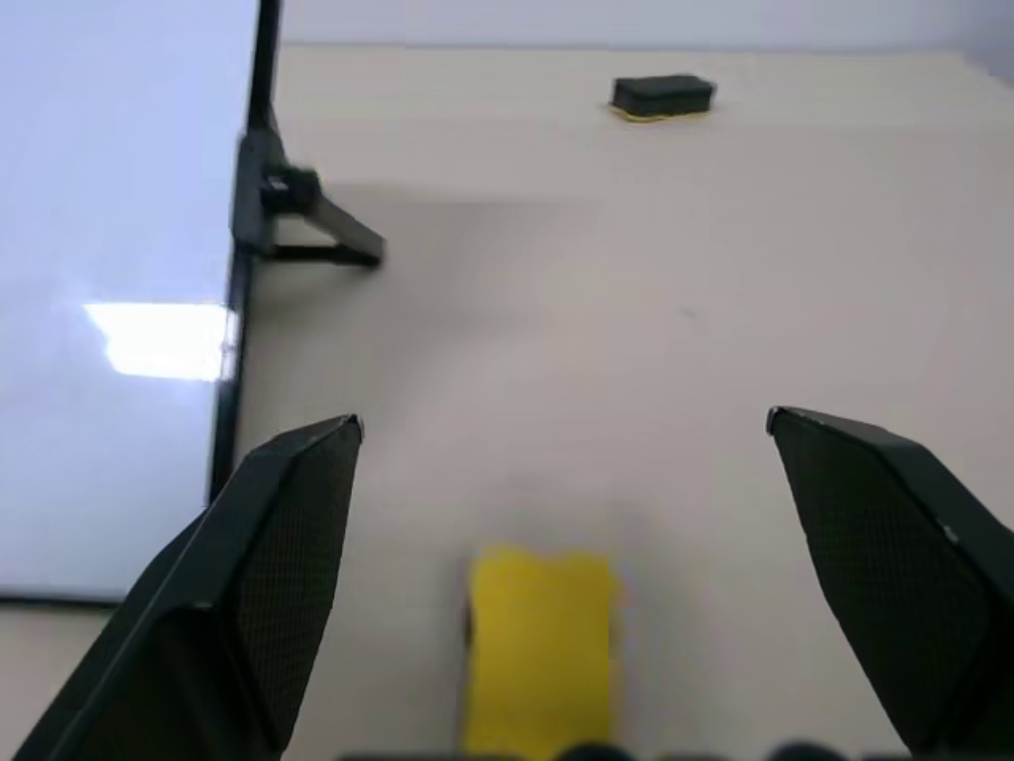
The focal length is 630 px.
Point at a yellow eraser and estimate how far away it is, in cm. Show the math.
Location: (542, 646)
Edges: (466, 649), (612, 657)
Apparent size = sqrt((612 - 466)**2 + (657 - 649)**2) = 146 px
Actual size ~ 3.2 cm
Distance from the camera = focal length * actual size / apparent size = 630 * 3.2 / 146 = 13.8 cm
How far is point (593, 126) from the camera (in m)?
0.405
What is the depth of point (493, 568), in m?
0.147
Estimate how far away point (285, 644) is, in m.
0.069
